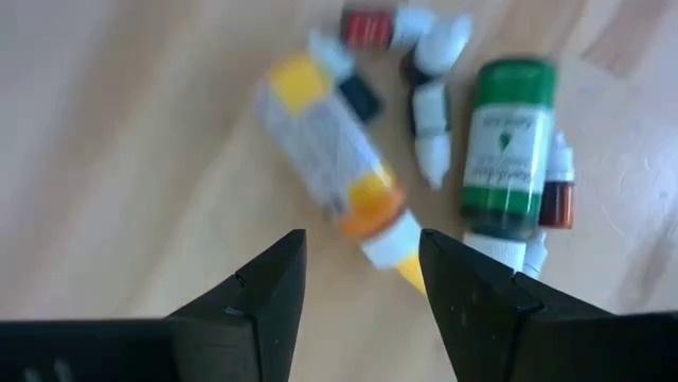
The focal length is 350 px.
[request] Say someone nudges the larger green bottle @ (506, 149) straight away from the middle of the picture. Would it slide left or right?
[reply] right
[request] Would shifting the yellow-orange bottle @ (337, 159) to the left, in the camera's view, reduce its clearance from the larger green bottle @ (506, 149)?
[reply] no
